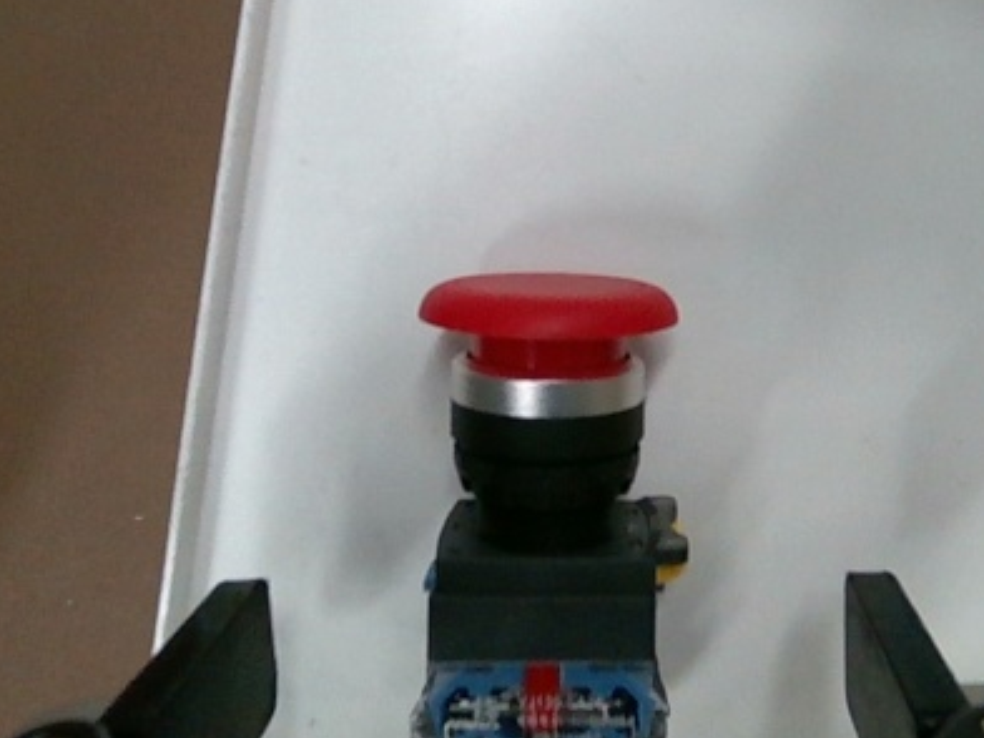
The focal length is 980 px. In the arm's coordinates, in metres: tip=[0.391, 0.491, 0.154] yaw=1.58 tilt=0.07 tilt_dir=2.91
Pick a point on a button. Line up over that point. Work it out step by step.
Button: pixel (545, 523)
Where the gripper would land: (559, 593)
Gap right in the picture: about 0.000 m
Gap up in the picture: about 0.021 m
Picture right, in the arm's axes = (cos(yaw), sin(yaw)) = (cos(1.58), sin(1.58)) = (-0.009, 1.000)
Picture up, in the arm's axes = (-sin(yaw), cos(yaw)) = (-1.000, -0.009)
Move = gap right * picture right + gap up * picture up = 0.000 * (-0.009, 1.000) + 0.021 * (-1.000, -0.009) = (-0.021, 0.000) m
New position = tip + move = (0.391, 0.491) + (-0.021, 0.000) = (0.370, 0.491) m
Length of the move = sqrt((-0.021)^2 + 0.000^2) = 0.021 m
Lined up to begin with (within 0.02 m)? 0.021 >= 0.02, so no
